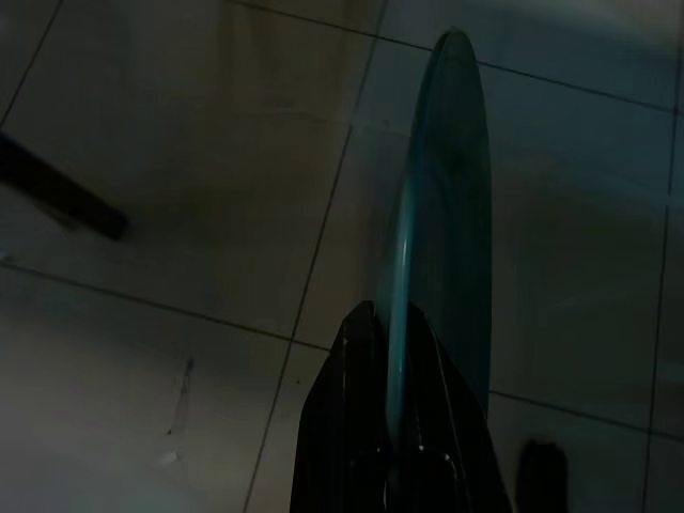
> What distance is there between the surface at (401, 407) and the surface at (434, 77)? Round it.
Around 8 cm.
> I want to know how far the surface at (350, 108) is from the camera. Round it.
Around 78 cm.
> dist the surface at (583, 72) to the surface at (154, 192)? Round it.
Around 85 cm.
